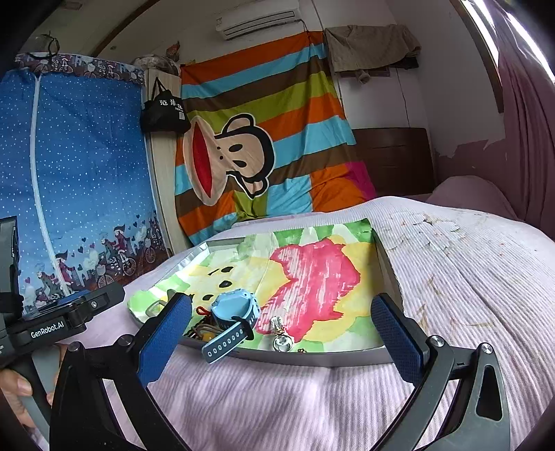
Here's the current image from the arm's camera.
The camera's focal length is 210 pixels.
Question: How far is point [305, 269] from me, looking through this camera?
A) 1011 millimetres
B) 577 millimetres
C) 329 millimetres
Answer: C) 329 millimetres

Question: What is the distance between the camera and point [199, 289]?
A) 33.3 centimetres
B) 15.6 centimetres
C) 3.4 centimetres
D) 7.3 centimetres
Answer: A) 33.3 centimetres

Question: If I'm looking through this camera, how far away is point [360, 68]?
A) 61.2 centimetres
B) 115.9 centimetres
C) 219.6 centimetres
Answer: B) 115.9 centimetres

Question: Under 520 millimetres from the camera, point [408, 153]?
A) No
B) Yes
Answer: A) No

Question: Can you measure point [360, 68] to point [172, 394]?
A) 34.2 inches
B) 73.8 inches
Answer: B) 73.8 inches

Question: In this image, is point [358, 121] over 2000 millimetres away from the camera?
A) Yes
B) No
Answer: B) No

